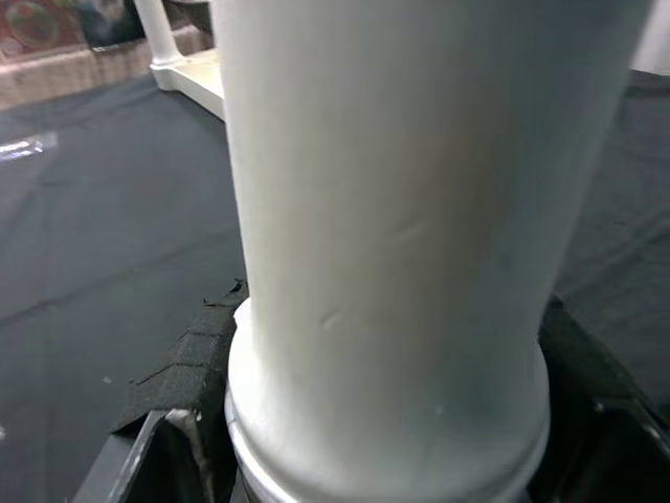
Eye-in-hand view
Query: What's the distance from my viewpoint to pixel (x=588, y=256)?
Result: About 27.0 centimetres from the camera.
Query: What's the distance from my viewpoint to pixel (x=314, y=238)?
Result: About 5.5 centimetres from the camera.
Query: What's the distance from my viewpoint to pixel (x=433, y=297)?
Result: About 5.5 centimetres from the camera.
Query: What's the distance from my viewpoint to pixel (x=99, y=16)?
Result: About 97.8 centimetres from the camera.
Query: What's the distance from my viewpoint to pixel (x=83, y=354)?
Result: About 26.3 centimetres from the camera.
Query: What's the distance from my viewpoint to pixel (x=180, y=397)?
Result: About 6.1 centimetres from the camera.
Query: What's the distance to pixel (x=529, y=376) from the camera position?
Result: I'd estimate 6.3 centimetres.
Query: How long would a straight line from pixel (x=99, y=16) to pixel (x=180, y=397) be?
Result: Somewhere around 120.3 centimetres.
